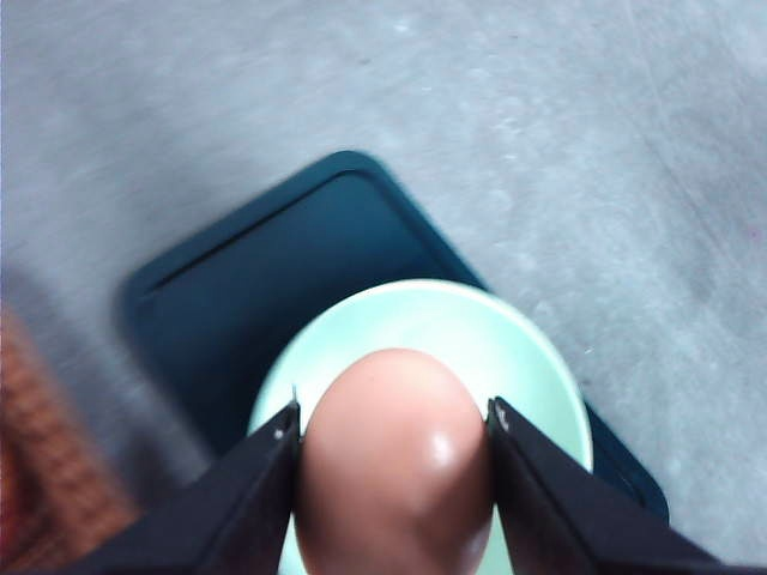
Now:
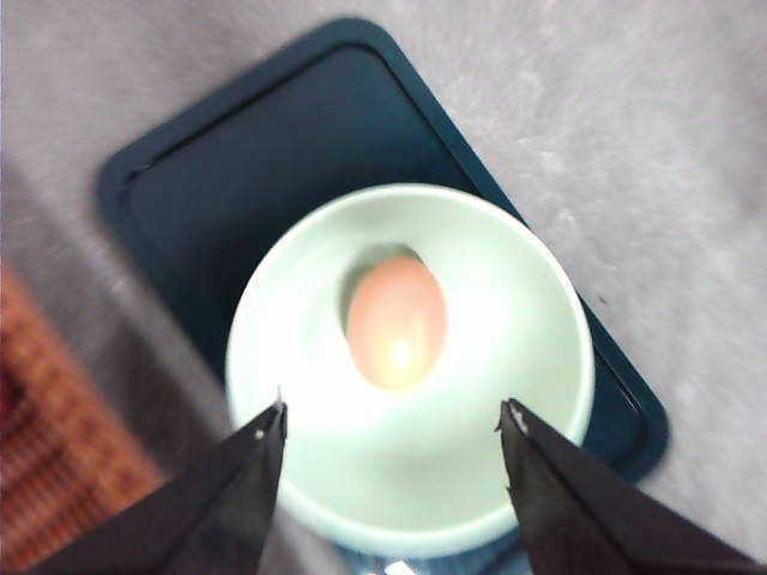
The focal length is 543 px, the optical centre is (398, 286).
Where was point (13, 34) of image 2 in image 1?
[45, 168]
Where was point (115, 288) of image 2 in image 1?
[133, 393]
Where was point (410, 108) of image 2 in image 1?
[401, 221]
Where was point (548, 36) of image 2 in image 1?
[511, 161]
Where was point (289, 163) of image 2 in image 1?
[296, 271]
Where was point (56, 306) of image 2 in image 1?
[74, 413]
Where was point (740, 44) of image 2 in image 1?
[669, 162]
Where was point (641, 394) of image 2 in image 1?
[634, 469]
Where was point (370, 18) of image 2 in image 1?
[366, 150]
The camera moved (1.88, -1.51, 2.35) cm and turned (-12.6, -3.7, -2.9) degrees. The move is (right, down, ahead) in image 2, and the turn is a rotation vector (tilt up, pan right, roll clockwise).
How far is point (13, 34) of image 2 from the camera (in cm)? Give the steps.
Match in image 1: (45, 168)
Lens distortion: small
Corrected for the turn = (45, 168) rotated by (12.6, 3.7, 2.9) degrees = (78, 24)
Parallax in x = 78 - 13 = 65 px
Pixels from centre = 78 - 398 = -320 px
Depth = (focal length × move right - pixels from centre × move ahead) / parallax = (543 × 1.88 - (-320) × 2.35) / 65 = (1020.84 - (-752)) / 65 = 1772.84 / 65 = 27.3 cm
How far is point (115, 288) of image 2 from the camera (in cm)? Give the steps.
Match in image 1: (133, 393)
Lens distortion: small
Corrected for the turn = (133, 393) rotated by (12.6, 3.7, 2.9) degrees = (177, 259)
Parallax in x = 177 - 115 = 62 px
Pixels from centre = 177 - 398 = -221 px
Depth = (focal length × move right - pixels from centre × move ahead) / parallax = (543 × 1.88 - (-221) × 2.35) / 62 = (1020.84 - (-519.35)) / 62 = 1540.19 / 62 = 24.8 cm
